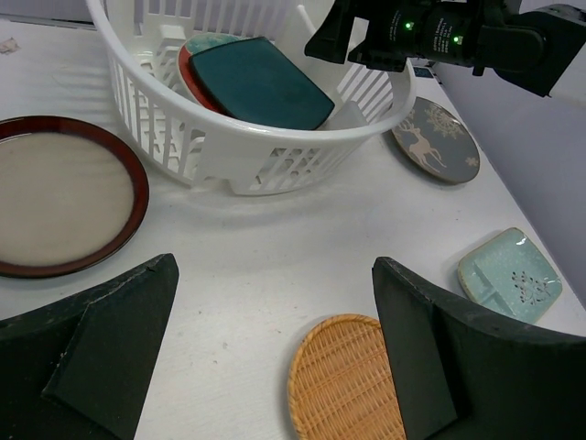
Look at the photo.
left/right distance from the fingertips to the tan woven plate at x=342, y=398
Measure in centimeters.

It's 6.8 cm right.

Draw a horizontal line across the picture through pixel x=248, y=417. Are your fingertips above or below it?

In the picture, the fingertips are above pixel x=248, y=417.

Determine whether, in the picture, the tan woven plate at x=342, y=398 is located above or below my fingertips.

In the picture, the tan woven plate at x=342, y=398 is below the fingertips.

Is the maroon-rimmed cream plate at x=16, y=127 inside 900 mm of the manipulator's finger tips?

Yes.

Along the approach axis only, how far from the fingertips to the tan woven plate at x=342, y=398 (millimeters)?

Looks like 20 mm.

